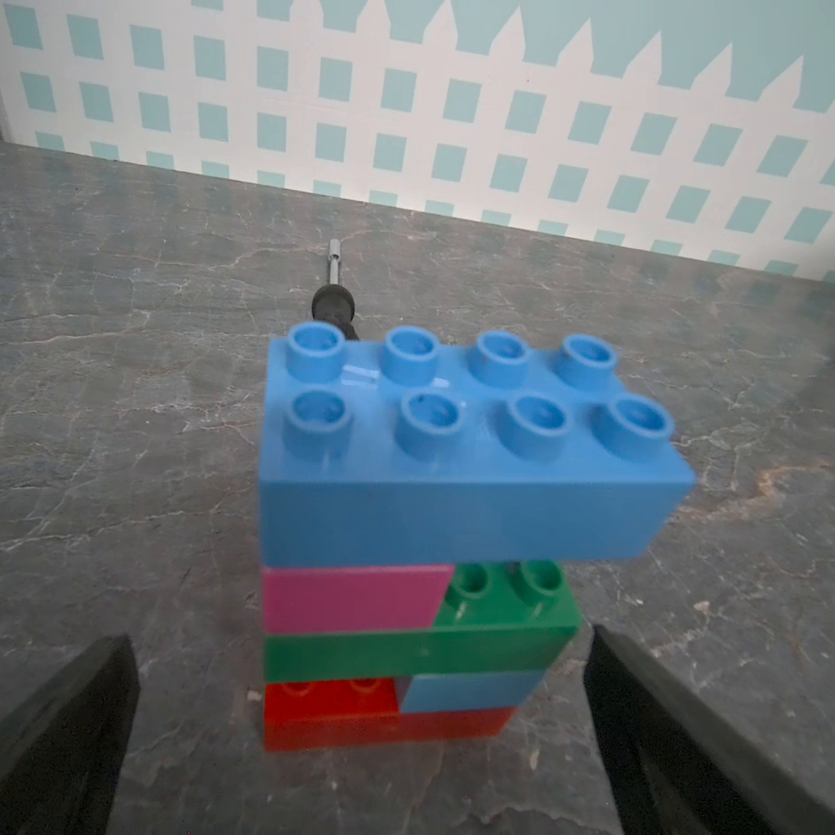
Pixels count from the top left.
[request] Suppose we store range-from-camera for the top blue brick at pixel [437, 454] and the short square blue lego brick at pixel [455, 691]. Which gets the maximum of the two ranges, the short square blue lego brick at pixel [455, 691] or the top blue brick at pixel [437, 454]?
[reply] The short square blue lego brick.
[request] If this image were a map with north pointing down, which of the top blue brick at pixel [437, 454] or the short square blue lego brick at pixel [455, 691] would lie further north?
[reply] The short square blue lego brick.
[request] With y growing downward, would a filter keeping objects whose y is greater than the y of the short square blue lego brick at pixel [455, 691] keep the top blue brick at pixel [437, 454]?
[reply] No.
